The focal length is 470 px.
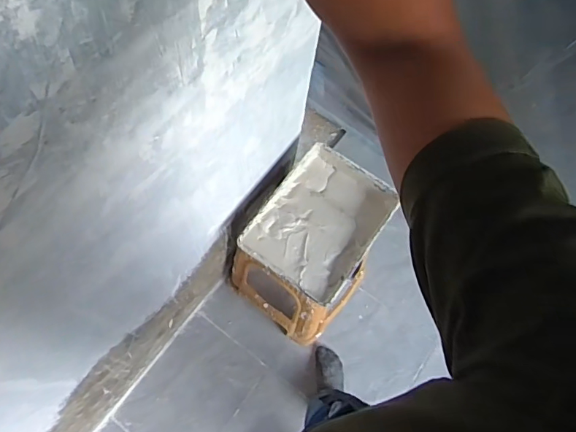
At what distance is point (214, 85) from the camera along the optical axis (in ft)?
2.282

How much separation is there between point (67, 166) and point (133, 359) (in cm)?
86.1

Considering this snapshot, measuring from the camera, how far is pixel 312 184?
1236mm

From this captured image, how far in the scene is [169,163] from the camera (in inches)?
28.78

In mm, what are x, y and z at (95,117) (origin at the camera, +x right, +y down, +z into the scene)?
(-215, -109, 520)

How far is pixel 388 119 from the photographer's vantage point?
0.308 meters

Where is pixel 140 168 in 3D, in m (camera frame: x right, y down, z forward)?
(-0.211, -0.068, 0.669)

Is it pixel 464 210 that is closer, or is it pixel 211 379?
pixel 464 210

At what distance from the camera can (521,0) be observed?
0.742 m

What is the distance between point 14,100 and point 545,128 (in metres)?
0.931

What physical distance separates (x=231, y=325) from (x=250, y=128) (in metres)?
0.828

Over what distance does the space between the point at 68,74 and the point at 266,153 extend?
69.5cm

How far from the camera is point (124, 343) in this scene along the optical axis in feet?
3.728

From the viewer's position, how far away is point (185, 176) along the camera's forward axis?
813mm

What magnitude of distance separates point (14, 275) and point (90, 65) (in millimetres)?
289

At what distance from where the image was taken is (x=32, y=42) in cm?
39.5

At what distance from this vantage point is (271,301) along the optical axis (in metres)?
1.428

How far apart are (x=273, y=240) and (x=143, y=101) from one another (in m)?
0.639

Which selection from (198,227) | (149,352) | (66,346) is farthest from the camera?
(149,352)

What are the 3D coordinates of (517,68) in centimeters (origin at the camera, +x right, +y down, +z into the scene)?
(41.8, -26.8, 85.3)

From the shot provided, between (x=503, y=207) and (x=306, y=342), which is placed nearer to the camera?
(x=503, y=207)

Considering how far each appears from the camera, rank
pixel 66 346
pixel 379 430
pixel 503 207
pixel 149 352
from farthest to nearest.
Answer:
1. pixel 149 352
2. pixel 66 346
3. pixel 379 430
4. pixel 503 207

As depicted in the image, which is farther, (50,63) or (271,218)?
(271,218)
